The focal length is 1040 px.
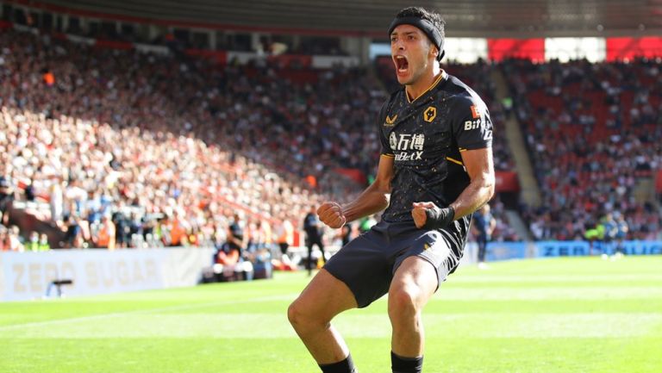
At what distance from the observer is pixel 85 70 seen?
4522cm

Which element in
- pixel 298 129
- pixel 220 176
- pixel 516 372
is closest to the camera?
pixel 516 372

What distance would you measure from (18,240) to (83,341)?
13.1 metres

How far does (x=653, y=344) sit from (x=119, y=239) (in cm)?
1926

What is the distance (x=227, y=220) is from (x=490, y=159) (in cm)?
2874

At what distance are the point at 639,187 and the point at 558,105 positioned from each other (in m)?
7.90

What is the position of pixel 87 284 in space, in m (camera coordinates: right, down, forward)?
(-5.18, 2.09, 22.19)

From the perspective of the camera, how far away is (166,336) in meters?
12.3

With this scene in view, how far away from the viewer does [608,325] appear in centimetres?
1253

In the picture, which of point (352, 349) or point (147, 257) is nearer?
point (352, 349)

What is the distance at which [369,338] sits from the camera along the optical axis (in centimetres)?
1167

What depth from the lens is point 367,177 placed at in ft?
171

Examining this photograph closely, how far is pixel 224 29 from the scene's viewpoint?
196 ft

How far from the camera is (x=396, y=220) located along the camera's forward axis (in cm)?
615

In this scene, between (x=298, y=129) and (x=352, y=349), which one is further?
(x=298, y=129)

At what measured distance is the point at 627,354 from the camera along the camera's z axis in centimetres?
955

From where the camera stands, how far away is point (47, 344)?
11617 millimetres

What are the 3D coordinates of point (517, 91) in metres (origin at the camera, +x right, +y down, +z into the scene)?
(10.88, -5.53, 60.78)

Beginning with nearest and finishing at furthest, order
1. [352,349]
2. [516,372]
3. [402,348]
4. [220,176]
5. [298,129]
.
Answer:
[402,348] < [516,372] < [352,349] < [220,176] < [298,129]

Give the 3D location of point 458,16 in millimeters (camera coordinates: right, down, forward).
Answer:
(7120, -9509, 58406)

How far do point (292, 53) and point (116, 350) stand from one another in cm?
5195

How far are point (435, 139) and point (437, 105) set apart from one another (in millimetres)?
218

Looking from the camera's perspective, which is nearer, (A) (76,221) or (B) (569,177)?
(A) (76,221)
